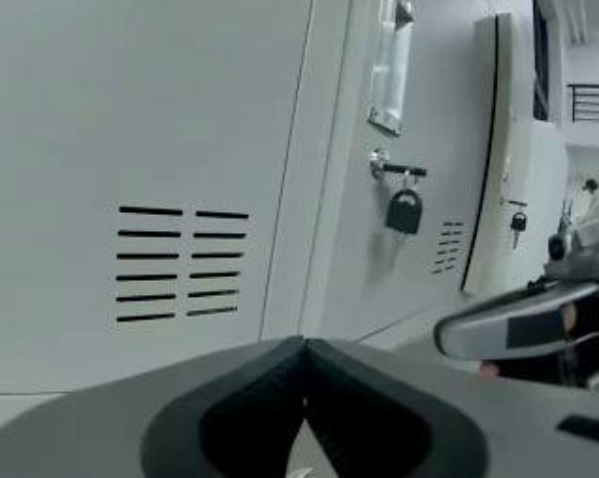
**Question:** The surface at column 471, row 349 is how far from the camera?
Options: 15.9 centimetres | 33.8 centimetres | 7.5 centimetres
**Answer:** 15.9 centimetres

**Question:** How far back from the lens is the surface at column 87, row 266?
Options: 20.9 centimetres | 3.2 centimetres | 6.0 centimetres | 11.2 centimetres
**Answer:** 11.2 centimetres

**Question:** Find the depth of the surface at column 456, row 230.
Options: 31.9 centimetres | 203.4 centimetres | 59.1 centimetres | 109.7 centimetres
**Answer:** 31.9 centimetres

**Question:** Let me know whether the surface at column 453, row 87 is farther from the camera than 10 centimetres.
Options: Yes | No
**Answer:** Yes

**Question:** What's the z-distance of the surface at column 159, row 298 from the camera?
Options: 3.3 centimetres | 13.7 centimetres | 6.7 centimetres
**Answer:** 13.7 centimetres

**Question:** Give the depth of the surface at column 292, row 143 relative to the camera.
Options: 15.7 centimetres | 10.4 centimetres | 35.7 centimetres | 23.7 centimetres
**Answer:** 15.7 centimetres

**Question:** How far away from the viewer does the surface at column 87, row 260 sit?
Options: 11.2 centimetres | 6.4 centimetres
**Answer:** 11.2 centimetres

